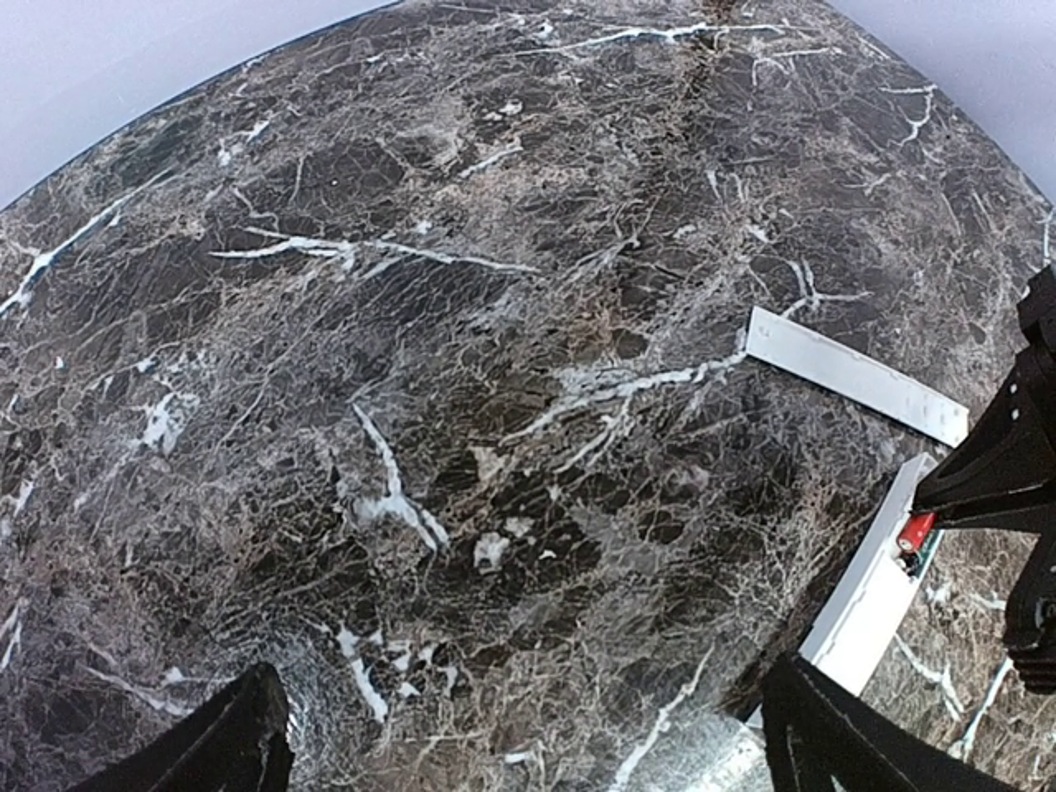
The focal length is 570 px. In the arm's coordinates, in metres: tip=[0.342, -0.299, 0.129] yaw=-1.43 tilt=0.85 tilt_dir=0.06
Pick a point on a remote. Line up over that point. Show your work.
Remote: at (873, 598)
Where the gripper would land: (498, 669)
Offset right in the image ≈ 0.152 m
Offset up in the image ≈ 0.014 m
Image right, in the arm's axes = (cos(yaw), sin(yaw)) = (cos(-1.43), sin(-1.43)) = (0.140, -0.990)
Image up, in the arm's axes = (-sin(yaw), cos(yaw)) = (0.990, 0.140)
Move = offset right × image right + offset up × image up = 0.152 × (0.140, -0.990) + 0.014 × (0.990, 0.140) = (0.035, -0.149) m
Goal = tip + move = (0.342, -0.299) + (0.035, -0.149) = (0.377, -0.448) m
Length of the move = √(0.035² + (-0.149)²) = 0.153 m
Lined up to begin with (within 0.02 m)? 0.153 ≥ 0.02, so no
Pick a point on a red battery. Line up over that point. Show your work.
Red battery: at (918, 533)
Where the gripper would land: (498, 669)
Offset right in the image ≈ 0.180 m
Offset up in the image ≈ 0.038 m
Image right, in the arm's axes = (cos(yaw), sin(yaw)) = (cos(-1.43), sin(-1.43)) = (0.140, -0.990)
Image up, in the arm's axes = (-sin(yaw), cos(yaw)) = (0.990, 0.140)
Move = offset right × image right + offset up × image up = 0.180 × (0.140, -0.990) + 0.038 × (0.990, 0.140) = (0.063, -0.173) m
Goal = tip + move = (0.342, -0.299) + (0.063, -0.173) = (0.405, -0.472) m
Length of the move = √(0.063² + (-0.173)²) = 0.184 m
Lined up to begin with (within 0.02 m)? 0.184 ≥ 0.02, so no
